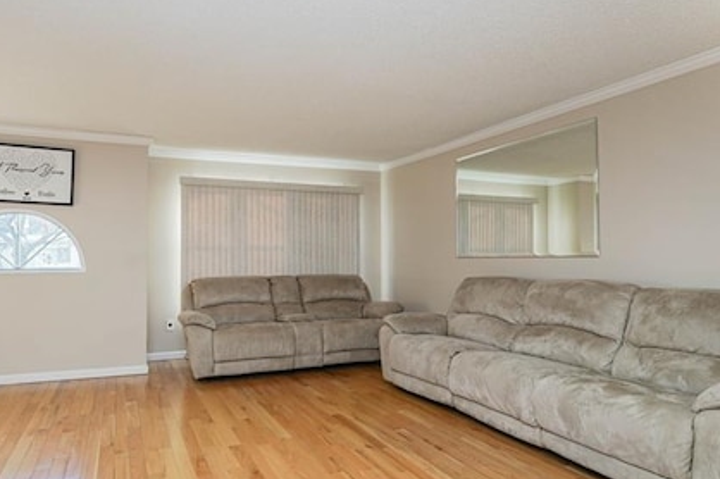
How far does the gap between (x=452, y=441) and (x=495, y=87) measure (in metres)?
2.50

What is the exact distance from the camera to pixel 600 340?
332 centimetres

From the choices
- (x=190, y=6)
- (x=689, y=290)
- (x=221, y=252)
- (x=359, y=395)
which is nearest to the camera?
(x=190, y=6)

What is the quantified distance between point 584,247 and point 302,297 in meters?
2.99

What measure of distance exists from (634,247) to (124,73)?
12.2ft

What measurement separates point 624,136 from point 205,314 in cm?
387

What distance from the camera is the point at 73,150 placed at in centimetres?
443

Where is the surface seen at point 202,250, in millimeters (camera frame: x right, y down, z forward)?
(-1882, 131, 5426)

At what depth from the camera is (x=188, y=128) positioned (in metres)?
4.44

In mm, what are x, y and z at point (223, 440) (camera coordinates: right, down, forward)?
(-905, 1308, 2995)

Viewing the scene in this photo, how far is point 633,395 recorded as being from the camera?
102 inches

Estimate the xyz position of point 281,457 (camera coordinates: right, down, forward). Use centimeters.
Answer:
(-48, 129, 276)

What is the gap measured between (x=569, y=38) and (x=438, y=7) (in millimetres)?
911

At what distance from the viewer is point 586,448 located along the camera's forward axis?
8.80 feet

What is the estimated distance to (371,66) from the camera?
3132mm

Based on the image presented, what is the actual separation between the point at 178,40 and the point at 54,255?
300 cm

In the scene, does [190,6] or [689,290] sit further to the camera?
[689,290]

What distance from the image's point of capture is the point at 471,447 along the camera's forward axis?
10.0 feet

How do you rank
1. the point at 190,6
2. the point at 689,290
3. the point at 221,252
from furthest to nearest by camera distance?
the point at 221,252 > the point at 689,290 > the point at 190,6

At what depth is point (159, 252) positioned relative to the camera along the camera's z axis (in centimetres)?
525

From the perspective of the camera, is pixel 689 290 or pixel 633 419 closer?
pixel 633 419

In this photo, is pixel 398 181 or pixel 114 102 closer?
pixel 114 102

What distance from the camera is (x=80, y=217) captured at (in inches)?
175
